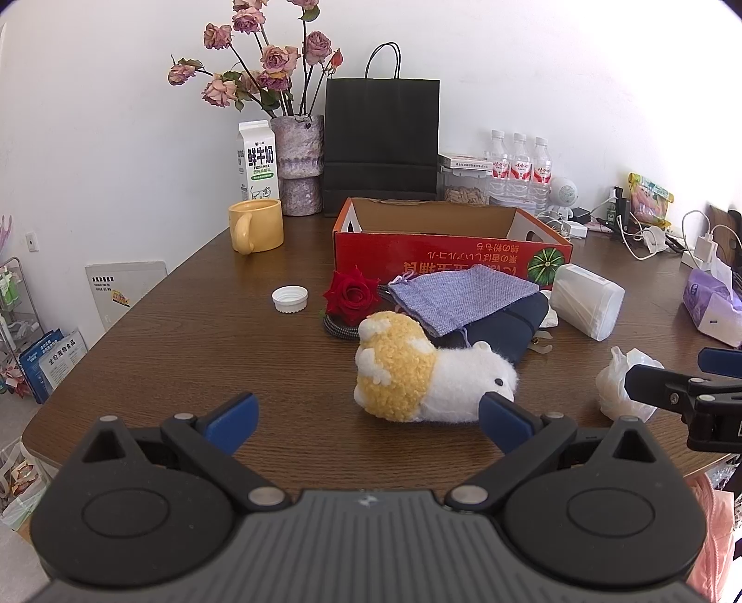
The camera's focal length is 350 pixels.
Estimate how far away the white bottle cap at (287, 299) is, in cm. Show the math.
True size: about 3.9 cm
Endpoints: (272, 299), (307, 299)
Size in pixels = 307 - 272 = 35 px
Distance from the camera = focal length * true size / size in pixels = 350 * 3.9 / 35 = 39.0 cm
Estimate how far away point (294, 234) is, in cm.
65.3
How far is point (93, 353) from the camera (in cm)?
30.5
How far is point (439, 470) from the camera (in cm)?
21.0
